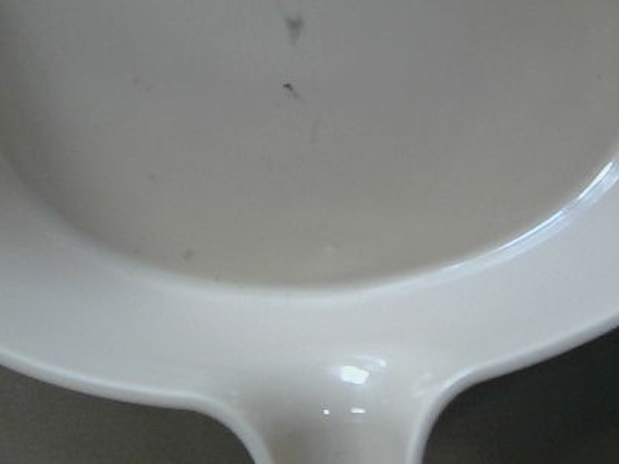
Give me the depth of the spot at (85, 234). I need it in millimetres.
193 mm
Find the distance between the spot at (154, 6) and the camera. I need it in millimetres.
192 mm
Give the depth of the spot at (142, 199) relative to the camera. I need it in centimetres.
19.3 cm
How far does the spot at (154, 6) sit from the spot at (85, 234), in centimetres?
6.5 cm
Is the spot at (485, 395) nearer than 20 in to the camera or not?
yes
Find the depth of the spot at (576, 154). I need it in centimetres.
18.8 cm
